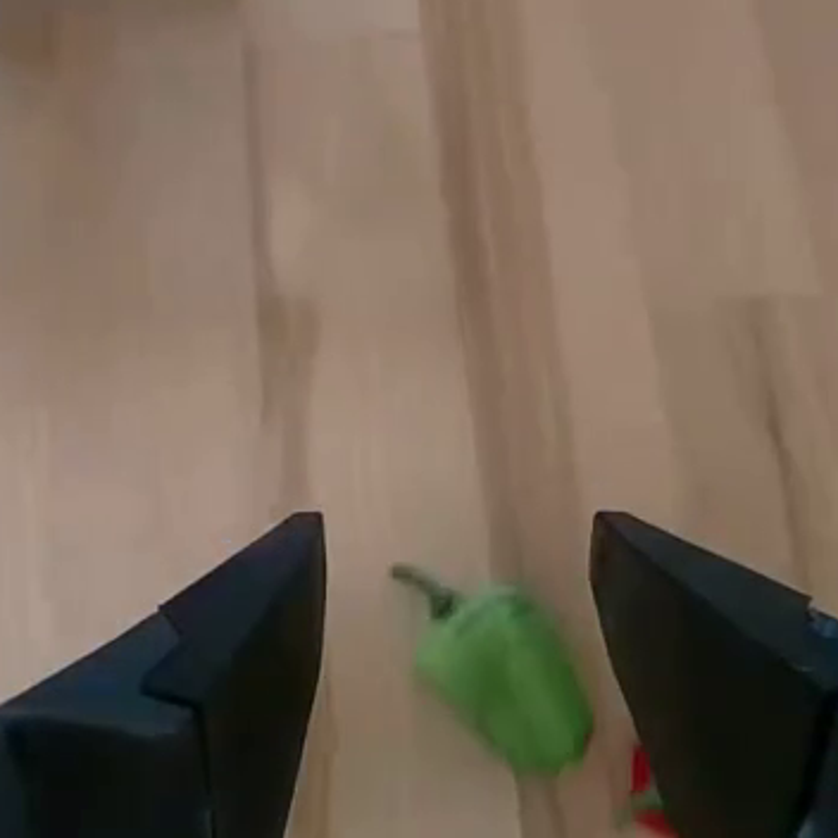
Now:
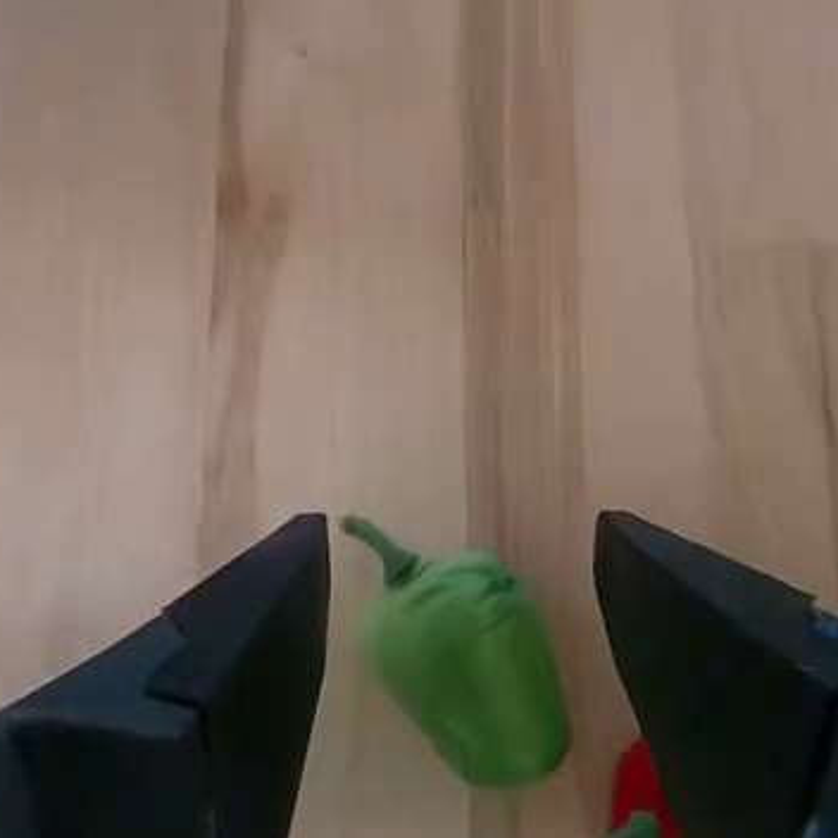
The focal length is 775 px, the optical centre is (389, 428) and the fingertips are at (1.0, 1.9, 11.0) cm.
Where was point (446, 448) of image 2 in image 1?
[466, 498]
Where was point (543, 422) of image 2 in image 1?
[543, 465]
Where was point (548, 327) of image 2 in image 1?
[538, 386]
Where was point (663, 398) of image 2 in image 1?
[637, 437]
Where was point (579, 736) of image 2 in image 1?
[600, 726]
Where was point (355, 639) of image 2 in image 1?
[412, 662]
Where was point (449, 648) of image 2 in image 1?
[486, 664]
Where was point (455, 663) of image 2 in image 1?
[493, 676]
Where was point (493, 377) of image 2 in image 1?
[497, 431]
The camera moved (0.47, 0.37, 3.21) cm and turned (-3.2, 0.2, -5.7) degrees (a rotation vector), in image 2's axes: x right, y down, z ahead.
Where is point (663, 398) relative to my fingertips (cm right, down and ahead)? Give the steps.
Match in image 1: (637, 437)
Lens distortion: small
Without the rotation = (637, 437) rotated by (3.2, -0.2, 5.7) degrees = (634, 418)
Shift in x = 634 - 663 = -29 px
Pixels from centre = 634 - 389 = 245 px
Depth = (focal length × move right - pixels from centre × move ahead) / shift = (775 × 0.47 - 245 × 3.21) / (-29) = (364.25 - 786.45) / (-29) = -422.2 / (-29) = 14.6 cm
Right of the camera = (x - centre x) × depth / focal length = (663 - 389) × 14.6 / 775 = 5.2 cm
Down from the camera = (y - centre y) × depth / focal length = (398 - 428) × 14.6 / 775 = -0.6 cm
From the fingertips = (right, down, depth) - fingertips = (5.2, -0.6, 14.6) - (1.0, 1.9, 11.0) = (4.2, -2.5, 3.6) cm
Between the fingers? no
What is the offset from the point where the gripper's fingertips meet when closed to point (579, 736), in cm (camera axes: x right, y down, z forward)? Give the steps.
Match in image 1: (600, 726)
Lens distortion: small
Without the rotation = (600, 726) rotated by (3.2, -0.2, 5.7) degrees = (565, 696)
Shift in y = 696 - 736 = -40 px
Pixels from centre = 696 - 428 = 268 px
Depth = (focal length × move down - pixels from centre × move ahead) / shift = (775 × 0.37 - 268 × 3.21) / (-40) = (286.75 - 860.28) / (-40) = -573.53 / (-40) = 14.3 cm
Right of the camera = (x - centre x) × depth / focal length = (579 - 389) × 14.3 / 775 = 3.5 cm
Down from the camera = (y - centre y) × depth / focal length = (736 - 428) × 14.3 / 775 = 5.7 cm
From the fingertips = (right, down, depth) - fingertips = (3.5, 5.7, 14.3) - (1.0, 1.9, 11.0) = (2.5, 3.8, 3.3) cm
Between the fingers? no
